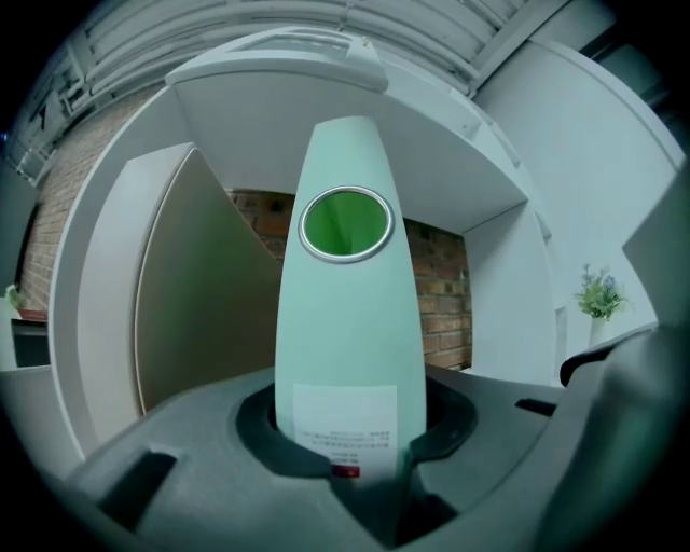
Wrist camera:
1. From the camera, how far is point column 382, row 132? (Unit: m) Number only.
0.189
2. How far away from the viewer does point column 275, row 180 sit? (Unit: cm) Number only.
28.6
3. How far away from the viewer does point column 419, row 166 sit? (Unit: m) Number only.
0.246
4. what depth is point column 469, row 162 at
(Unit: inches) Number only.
8.4
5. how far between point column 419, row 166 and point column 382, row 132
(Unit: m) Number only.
0.097
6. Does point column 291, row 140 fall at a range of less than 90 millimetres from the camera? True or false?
false
